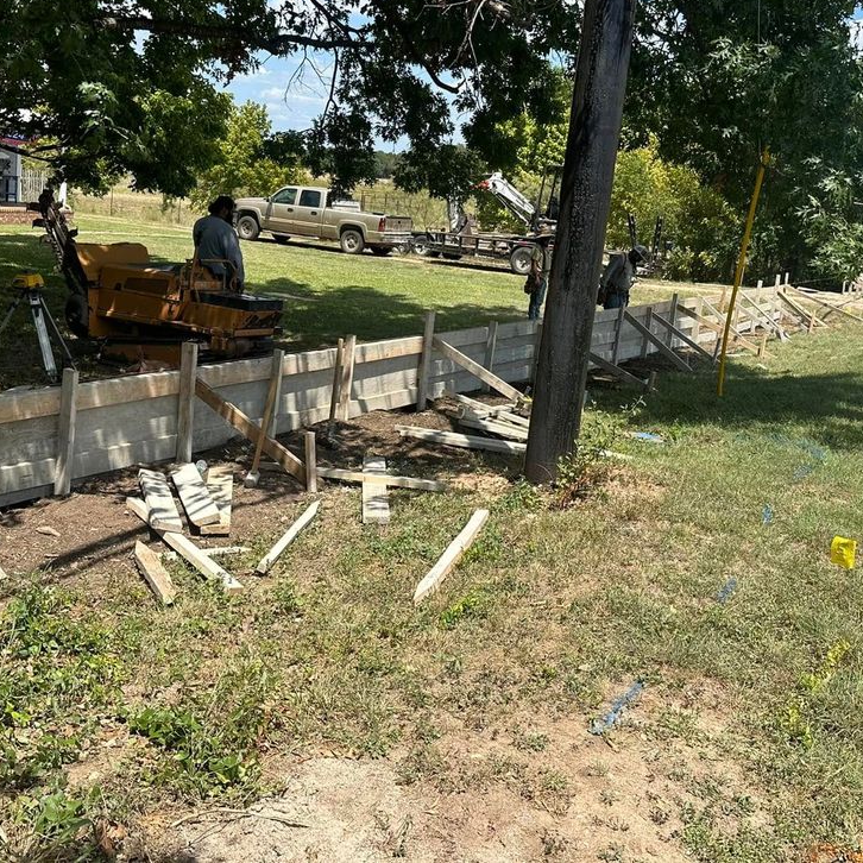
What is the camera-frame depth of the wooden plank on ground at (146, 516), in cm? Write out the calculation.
Edge pixels: (127, 497), (181, 533)
Real size across the line of sight ~ 41.7 cm
Size in the image = sqrt((181 - 127)**2 + (533 - 497)**2) = 65 px
Focal length ~ 950 px
Depth = focal length * real size / size in the image = 950 * 41.7 / 65 = 609.5 cm
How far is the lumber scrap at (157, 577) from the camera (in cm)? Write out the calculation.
Edge pixels: (137, 541), (172, 604)
Real size across the line of sight ~ 40.5 cm
Size in the image = sqrt((172 - 137)**2 + (604 - 541)**2) = 72 px
Depth = focal length * real size / size in the image = 950 * 40.5 / 72 = 534.4 cm
